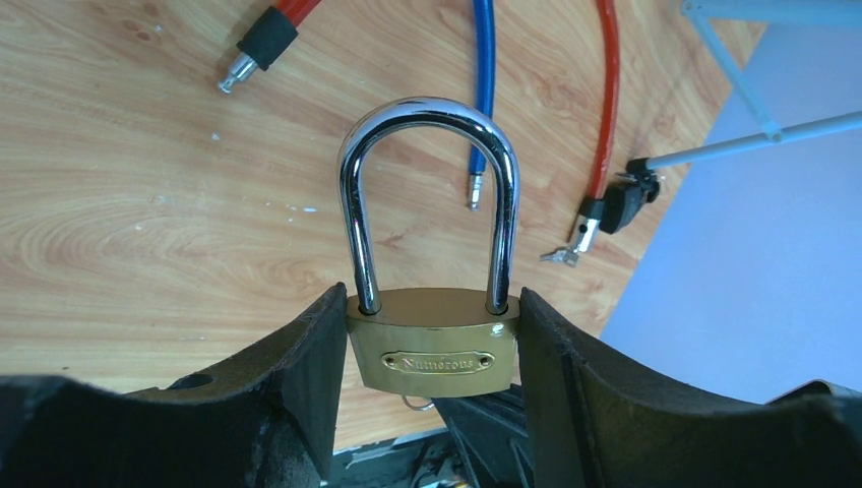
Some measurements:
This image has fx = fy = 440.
<question>Does the padlock measure wider than 0.02m?
A) No
B) Yes</question>
<answer>B)</answer>
<question>Work out the camera-relative left/right, up/down and forward/back move that takes the shackle @ x=423, y=111 to the spot where the padlock @ x=432, y=341 is.
A) right: 0.00m, up: 0.06m, forward: 0.02m
B) right: 0.00m, down: 0.06m, forward: 0.02m</question>
<answer>B)</answer>
